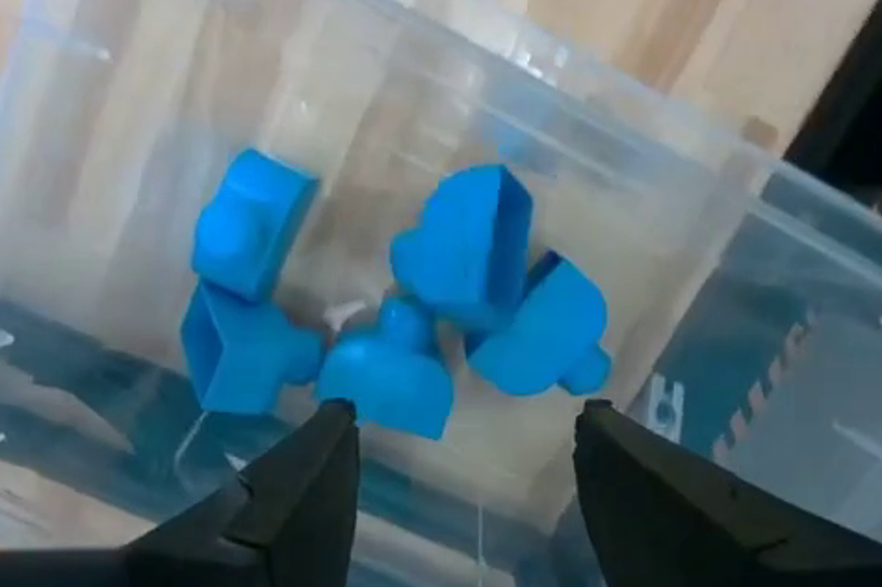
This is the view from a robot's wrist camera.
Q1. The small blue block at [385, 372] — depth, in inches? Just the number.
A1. 10.8

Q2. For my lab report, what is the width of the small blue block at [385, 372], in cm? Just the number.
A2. 5.4

